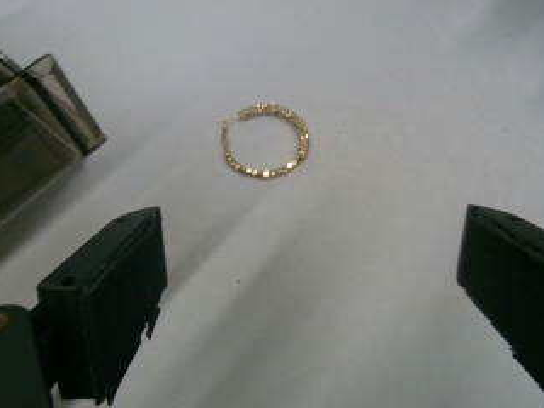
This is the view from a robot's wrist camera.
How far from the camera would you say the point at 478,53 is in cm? 21.6 centimetres
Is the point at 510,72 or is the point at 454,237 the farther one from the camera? The point at 510,72
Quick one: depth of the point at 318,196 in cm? 17.3 centimetres
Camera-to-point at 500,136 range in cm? 18.8 centimetres
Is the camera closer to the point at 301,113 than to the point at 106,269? No
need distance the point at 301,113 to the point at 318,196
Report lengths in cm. 5.1 centimetres
